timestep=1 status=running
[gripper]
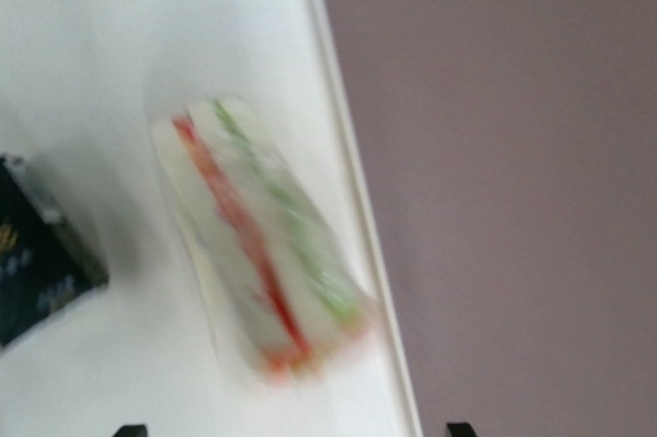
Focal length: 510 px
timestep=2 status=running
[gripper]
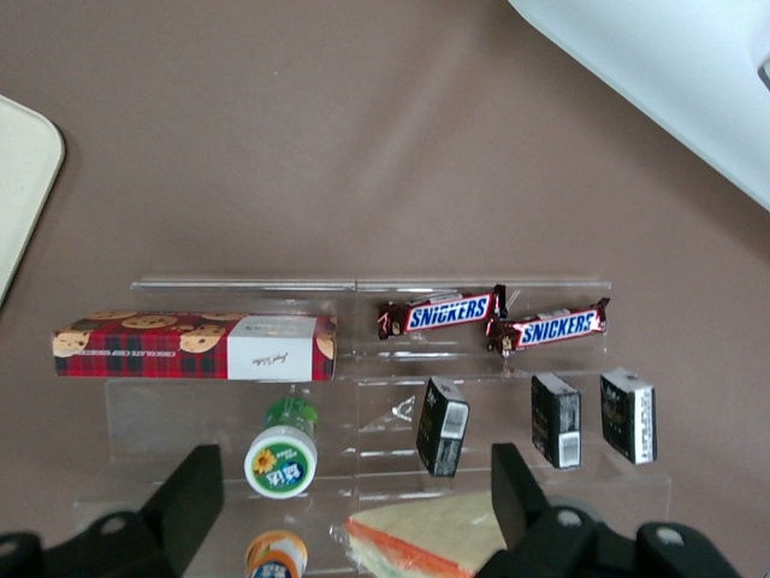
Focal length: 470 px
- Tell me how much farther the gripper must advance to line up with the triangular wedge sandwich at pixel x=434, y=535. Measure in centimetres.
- roughly 17.8 cm
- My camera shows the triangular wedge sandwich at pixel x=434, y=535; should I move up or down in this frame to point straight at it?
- down
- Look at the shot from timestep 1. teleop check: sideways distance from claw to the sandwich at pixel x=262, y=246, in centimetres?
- 2.1 cm to the left
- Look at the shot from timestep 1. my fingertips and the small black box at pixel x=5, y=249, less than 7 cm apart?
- no
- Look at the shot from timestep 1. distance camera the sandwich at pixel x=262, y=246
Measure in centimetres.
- roughly 21.8 cm
